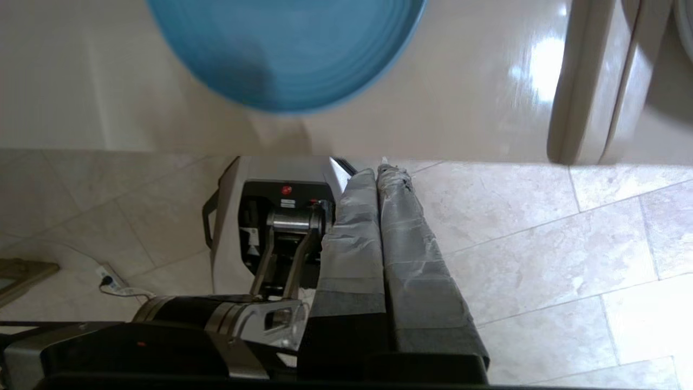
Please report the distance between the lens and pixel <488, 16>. Depth: 23.5 cm.
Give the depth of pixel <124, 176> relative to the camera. I'd estimate 138.3 cm.
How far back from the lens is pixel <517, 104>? It's roughly 25.1 cm from the lens.
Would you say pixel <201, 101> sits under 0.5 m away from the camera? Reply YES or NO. YES
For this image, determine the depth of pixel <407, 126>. 26.6 cm.
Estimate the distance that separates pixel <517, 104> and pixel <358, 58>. That's roughly 12.0 cm.
